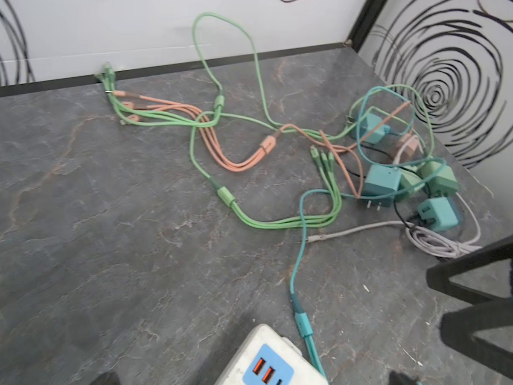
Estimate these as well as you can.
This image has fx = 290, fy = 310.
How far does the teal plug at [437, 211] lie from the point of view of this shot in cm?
39cm

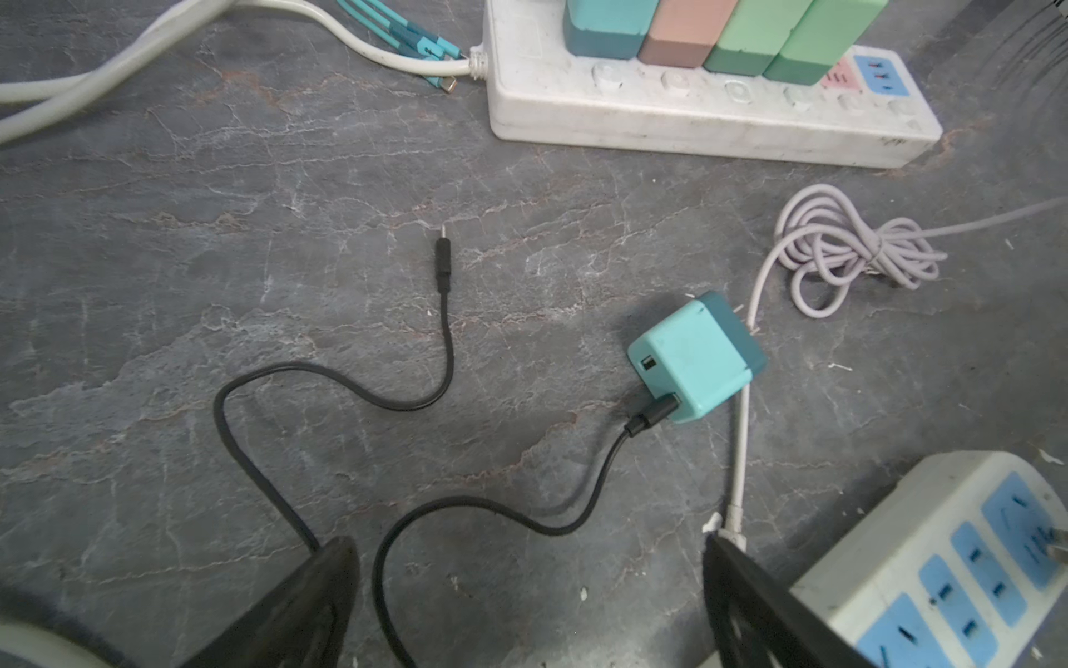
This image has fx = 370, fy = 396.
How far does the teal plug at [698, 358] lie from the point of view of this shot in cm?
16cm

